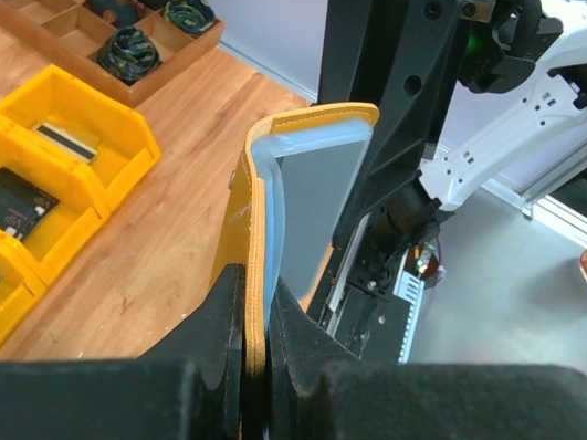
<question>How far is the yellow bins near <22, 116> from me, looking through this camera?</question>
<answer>Around 0.585 m.</answer>
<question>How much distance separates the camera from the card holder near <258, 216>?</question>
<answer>Around 0.125 m.</answer>
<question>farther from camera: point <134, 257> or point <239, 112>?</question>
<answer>Point <239, 112>.</answer>
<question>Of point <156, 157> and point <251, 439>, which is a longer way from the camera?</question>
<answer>Point <156, 157>.</answer>
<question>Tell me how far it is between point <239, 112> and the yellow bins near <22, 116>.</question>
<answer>Around 0.336 m.</answer>
